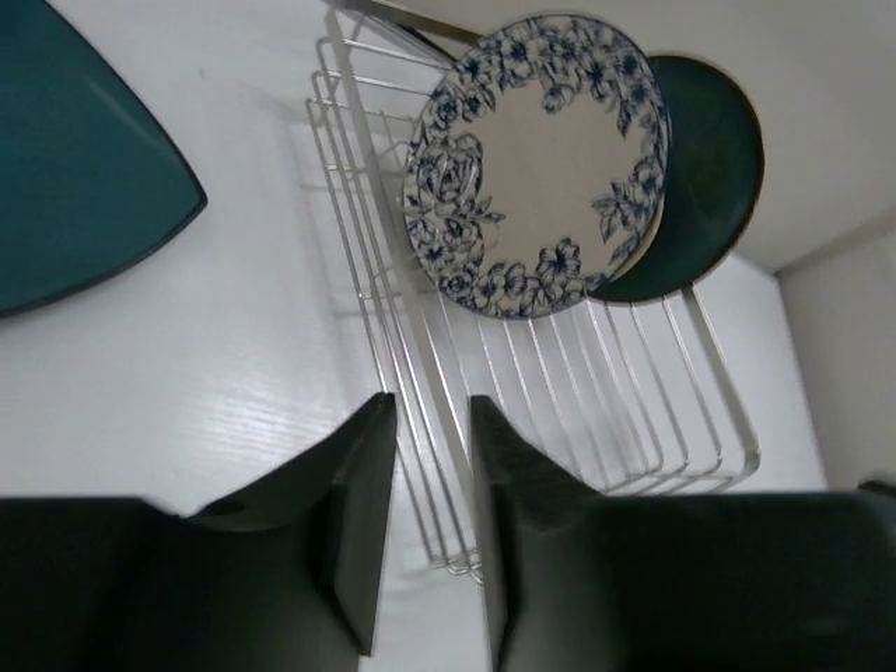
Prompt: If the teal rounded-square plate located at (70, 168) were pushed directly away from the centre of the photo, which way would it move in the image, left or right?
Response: Left

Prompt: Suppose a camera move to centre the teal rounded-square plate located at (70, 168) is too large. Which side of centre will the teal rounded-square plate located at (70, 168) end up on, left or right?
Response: Right

